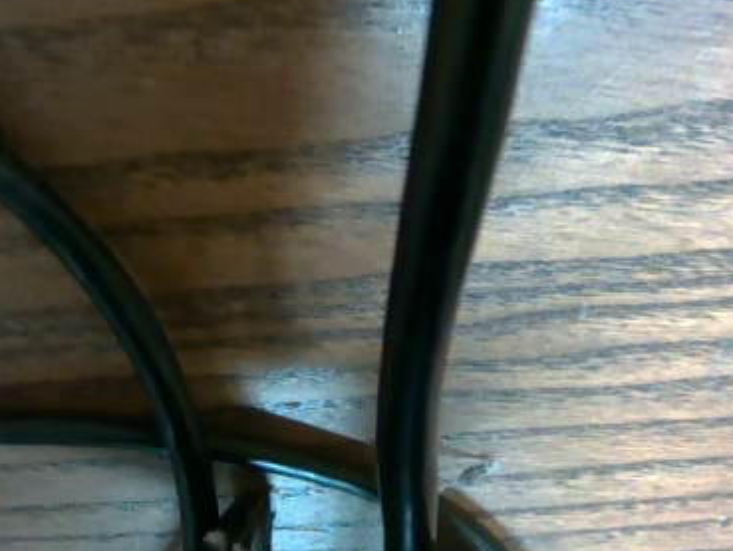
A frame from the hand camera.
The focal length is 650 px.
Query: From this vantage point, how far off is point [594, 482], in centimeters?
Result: 10.1
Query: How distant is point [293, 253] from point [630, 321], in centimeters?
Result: 4.7
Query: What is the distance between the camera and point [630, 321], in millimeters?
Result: 90
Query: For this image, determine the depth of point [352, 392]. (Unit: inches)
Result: 3.5
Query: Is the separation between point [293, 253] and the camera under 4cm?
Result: Nope.
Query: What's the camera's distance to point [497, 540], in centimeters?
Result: 10.3
